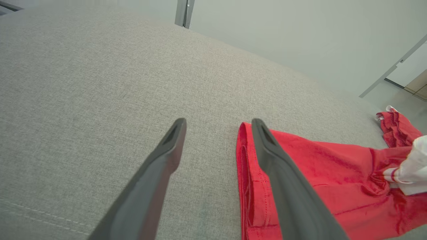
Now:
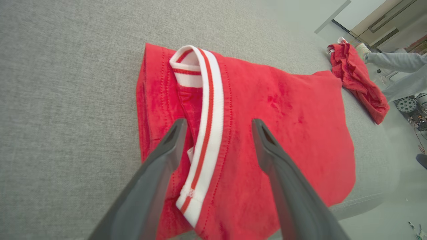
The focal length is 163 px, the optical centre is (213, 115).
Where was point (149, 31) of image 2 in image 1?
[240, 112]
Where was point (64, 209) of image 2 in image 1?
[195, 224]
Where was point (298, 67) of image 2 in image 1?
[348, 135]
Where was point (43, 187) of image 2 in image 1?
[187, 206]
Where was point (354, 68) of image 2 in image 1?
[406, 136]
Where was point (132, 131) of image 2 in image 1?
[234, 178]
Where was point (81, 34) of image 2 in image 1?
[206, 116]
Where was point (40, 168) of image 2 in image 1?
[187, 194]
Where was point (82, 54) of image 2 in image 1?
[208, 128]
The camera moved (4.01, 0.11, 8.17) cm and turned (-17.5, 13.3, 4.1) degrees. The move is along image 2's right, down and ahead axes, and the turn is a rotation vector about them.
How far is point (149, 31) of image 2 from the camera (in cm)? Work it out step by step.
Same point in image 1: (240, 112)
Lens distortion: small
Without the rotation = (240, 112) rotated by (17.5, -13.3, -4.1) degrees = (200, 60)
Parallax in x = 200 - 149 = 51 px
Pixels from centre = 200 - 213 = -13 px
Depth = (focal length * move right - pixels from centre * move ahead) / parallax = (163 * 4.01 - (-13) * 8.17) / 51 = (653.63 - (-106.21)) / 51 = 759.84 / 51 = 14.9 cm
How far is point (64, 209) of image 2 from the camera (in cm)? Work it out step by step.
Same point in image 1: (195, 224)
Lens distortion: too large to triangulate
Depth by eye ≈ 9.3 cm
